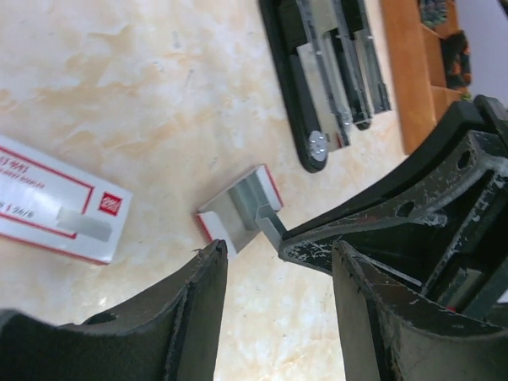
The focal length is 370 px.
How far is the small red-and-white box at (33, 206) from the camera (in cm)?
15.6
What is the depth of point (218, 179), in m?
0.25
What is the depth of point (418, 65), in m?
0.50
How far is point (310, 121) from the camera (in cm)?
32.9
